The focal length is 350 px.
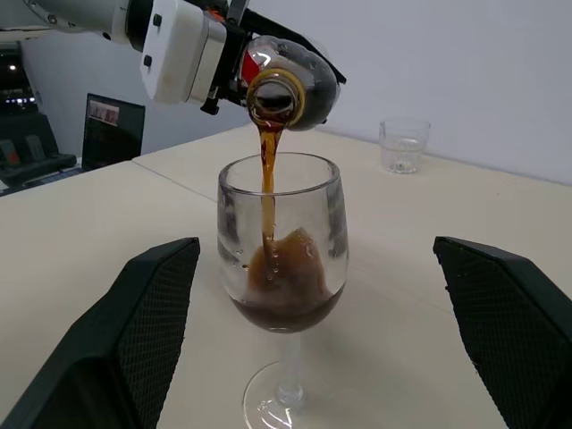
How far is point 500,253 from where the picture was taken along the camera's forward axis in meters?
0.080

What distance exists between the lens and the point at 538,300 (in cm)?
6.5

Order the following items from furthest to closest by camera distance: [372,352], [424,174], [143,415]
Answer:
[424,174]
[372,352]
[143,415]

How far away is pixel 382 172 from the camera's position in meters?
0.629

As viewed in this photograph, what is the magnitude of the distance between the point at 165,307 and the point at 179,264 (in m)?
0.013

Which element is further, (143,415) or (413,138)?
(413,138)

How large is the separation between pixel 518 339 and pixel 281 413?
21.3 cm

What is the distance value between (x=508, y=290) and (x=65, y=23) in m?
0.301

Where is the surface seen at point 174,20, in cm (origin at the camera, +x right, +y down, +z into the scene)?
(-5.2, -9.3, 17.0)

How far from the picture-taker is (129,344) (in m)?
0.061

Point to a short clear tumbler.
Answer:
[402, 145]

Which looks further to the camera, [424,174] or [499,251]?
[424,174]

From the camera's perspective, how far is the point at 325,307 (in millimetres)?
199

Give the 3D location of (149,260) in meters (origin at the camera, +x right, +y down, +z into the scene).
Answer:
(-0.029, 0.010, 0.077)

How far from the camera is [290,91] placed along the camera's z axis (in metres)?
0.159

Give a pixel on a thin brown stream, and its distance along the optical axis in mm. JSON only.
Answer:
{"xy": [265, 174], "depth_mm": 195}

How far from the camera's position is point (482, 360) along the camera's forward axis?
82mm

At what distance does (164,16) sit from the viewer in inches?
6.93

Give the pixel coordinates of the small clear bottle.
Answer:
(291,80)
